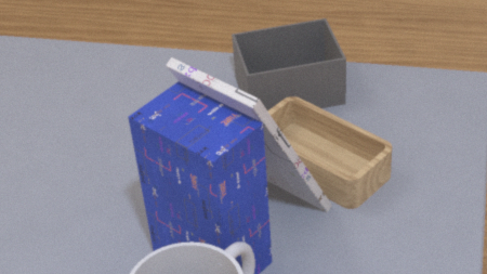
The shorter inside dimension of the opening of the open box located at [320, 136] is 0.053 m.
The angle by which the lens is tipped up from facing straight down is 50 deg.
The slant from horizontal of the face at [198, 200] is 90 deg.
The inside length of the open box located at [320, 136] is 0.115 m.
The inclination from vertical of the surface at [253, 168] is 0 deg.
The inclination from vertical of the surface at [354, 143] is 0 deg.
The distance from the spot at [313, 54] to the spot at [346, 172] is 0.181 m.
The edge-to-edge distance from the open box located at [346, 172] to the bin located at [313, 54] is 0.017 m.
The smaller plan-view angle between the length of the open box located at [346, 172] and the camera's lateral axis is 42 deg.
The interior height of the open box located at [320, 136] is 0.029 m.
